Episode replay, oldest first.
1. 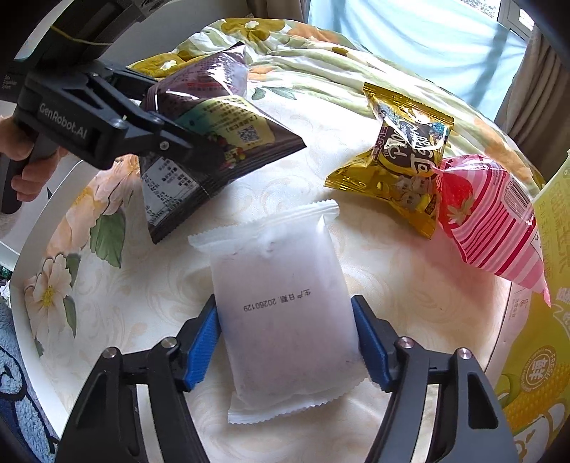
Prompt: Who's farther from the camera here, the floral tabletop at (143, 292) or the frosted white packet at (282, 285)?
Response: the floral tabletop

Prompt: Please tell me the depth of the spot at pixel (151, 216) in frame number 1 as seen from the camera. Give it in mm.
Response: approximately 123 mm

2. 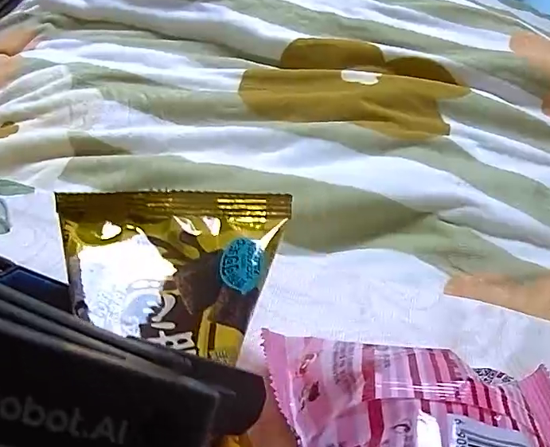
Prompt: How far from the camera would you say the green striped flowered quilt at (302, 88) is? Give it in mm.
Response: approximately 581 mm

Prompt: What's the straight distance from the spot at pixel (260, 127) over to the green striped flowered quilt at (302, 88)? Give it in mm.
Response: approximately 86 mm

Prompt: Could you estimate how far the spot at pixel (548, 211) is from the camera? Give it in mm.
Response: approximately 503 mm

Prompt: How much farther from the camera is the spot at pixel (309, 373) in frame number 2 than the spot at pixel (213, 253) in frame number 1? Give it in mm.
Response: 33 mm

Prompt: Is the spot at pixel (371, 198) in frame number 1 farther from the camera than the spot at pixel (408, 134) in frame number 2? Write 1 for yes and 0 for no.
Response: 0

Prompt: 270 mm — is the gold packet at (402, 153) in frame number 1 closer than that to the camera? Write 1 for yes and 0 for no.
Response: 1

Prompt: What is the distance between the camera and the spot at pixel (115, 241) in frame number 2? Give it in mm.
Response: approximately 163 mm

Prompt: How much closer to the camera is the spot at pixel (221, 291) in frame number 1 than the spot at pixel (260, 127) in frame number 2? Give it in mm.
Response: 437 mm

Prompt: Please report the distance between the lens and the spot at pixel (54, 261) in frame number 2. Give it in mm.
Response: approximately 211 mm

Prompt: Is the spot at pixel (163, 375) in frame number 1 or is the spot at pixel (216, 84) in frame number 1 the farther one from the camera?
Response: the spot at pixel (216, 84) in frame number 1

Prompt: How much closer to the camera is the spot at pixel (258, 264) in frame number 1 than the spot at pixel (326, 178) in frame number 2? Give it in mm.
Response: 376 mm

